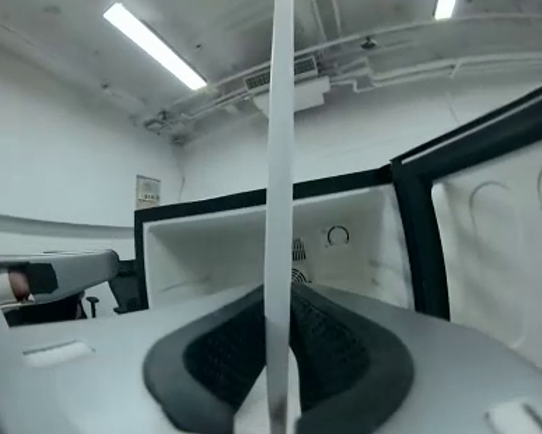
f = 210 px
Is the surface at x=251, y=55 nearer to the camera than the surface at x=132, y=114, or the other way round? Answer: the surface at x=251, y=55
How far away from the viewer does the surface at x=335, y=112 sit? Answer: 262 centimetres
Depth estimate for the surface at x=226, y=151, please. Answer: 326 centimetres
How far is the surface at x=265, y=76 from where the picture was taken? Answer: 213 centimetres
Tell me if the surface at x=203, y=42 is farther away than the surface at x=475, y=245. Reply YES or NO. Answer: YES
